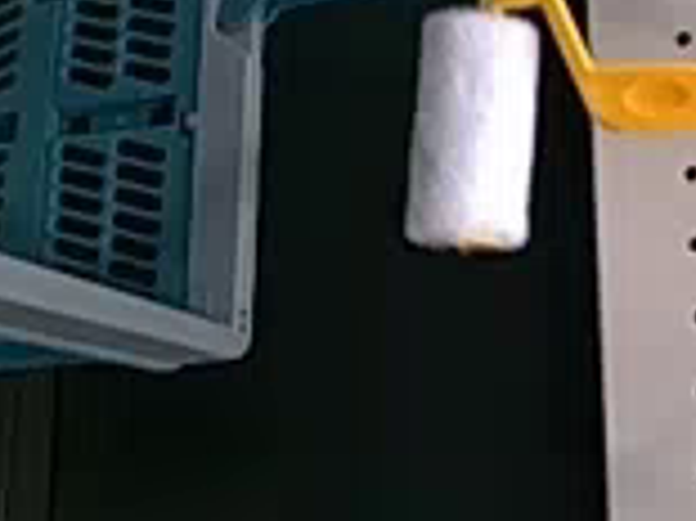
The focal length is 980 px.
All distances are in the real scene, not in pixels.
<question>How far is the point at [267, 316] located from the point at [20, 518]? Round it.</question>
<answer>13 centimetres.</answer>
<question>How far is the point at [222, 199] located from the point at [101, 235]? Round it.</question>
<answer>5 centimetres.</answer>
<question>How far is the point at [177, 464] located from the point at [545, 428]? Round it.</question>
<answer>16 centimetres.</answer>
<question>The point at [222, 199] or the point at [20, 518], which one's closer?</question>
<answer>The point at [222, 199].</answer>
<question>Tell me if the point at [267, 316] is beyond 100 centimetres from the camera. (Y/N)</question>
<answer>N.</answer>
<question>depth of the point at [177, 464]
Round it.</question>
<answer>44 centimetres.</answer>
